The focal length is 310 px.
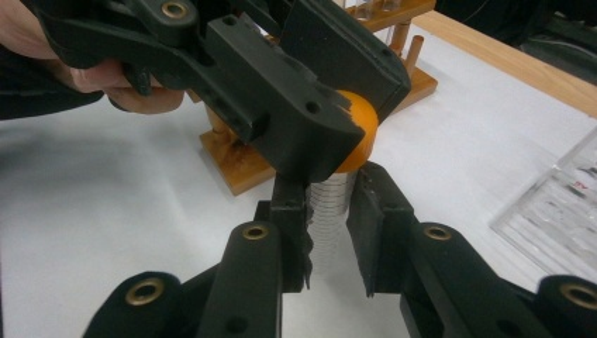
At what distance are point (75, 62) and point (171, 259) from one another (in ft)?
0.58

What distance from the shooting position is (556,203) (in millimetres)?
185

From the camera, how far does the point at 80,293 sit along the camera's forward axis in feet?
0.66

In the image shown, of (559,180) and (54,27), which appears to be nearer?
(54,27)

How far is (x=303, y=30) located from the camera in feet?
0.28

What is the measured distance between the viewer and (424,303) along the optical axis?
0.07 meters

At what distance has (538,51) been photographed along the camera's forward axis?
1510mm

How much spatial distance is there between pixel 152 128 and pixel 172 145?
0.111 ft

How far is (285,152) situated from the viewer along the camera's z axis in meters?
0.07

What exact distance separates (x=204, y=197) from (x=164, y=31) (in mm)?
199

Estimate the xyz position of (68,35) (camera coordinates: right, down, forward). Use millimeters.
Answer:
(-48, -28, 64)

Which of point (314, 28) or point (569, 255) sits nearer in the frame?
point (314, 28)

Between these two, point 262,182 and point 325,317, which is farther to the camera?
point 262,182

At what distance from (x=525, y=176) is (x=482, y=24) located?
1.40 m

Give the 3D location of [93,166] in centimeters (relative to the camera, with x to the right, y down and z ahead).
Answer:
(-18.2, -0.1, 27.1)

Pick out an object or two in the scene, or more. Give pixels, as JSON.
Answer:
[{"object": "clear plastic tube", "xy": [331, 204]}]

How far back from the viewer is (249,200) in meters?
0.25

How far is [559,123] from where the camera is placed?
0.981ft
